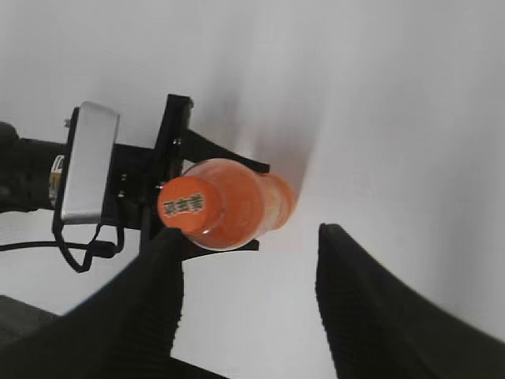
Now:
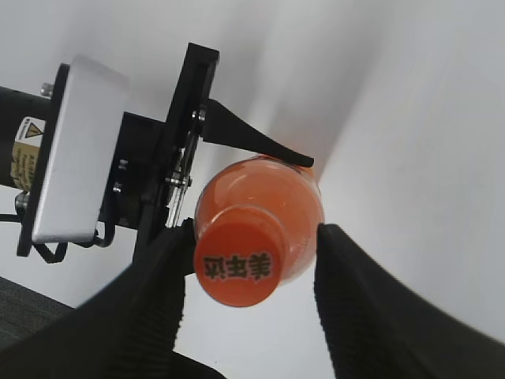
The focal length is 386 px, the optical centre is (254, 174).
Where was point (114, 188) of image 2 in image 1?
[119, 195]
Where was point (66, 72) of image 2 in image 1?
[78, 110]
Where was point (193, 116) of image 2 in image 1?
[174, 143]
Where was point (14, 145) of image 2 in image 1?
[50, 175]
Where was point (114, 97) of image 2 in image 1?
[108, 122]
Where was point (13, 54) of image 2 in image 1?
[52, 129]
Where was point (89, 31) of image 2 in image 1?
[108, 104]
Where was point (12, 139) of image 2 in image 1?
[49, 171]
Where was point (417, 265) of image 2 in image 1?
[391, 257]
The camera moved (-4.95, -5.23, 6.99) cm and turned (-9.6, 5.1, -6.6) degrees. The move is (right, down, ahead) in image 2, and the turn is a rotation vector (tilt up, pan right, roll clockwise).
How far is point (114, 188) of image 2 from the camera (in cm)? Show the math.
Match in image 1: (119, 195)
Lens distortion: small
Without the rotation = (119, 195) rotated by (9.6, -5.1, 6.6) degrees = (80, 111)
Disparity in y = 111 - 188 = -77 px
Pixels from centre = 111 - 174 = -63 px
Depth = (focal length * move down - pixels from centre * move ahead) / disparity = (386 * (-5.23) - (-63) * 6.99) / (-77) = (-2018.78 - (-440.37)) / (-77) = -1578.41 / (-77) = 20.5 cm
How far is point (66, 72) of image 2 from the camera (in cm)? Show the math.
Match in image 1: (78, 110)
Lens distortion: small
Without the rotation = (78, 110) rotated by (9.6, -5.1, 6.6) degrees = (38, 12)
Disparity in y = 12 - 72 = -60 px
Pixels from centre = 12 - 174 = -162 px
Depth = (focal length * move down - pixels from centre * move ahead) / disparity = (386 * (-5.23) - (-162) * 6.99) / (-60) = (-2018.78 - (-1132.38)) / (-60) = -886.4 / (-60) = 14.8 cm
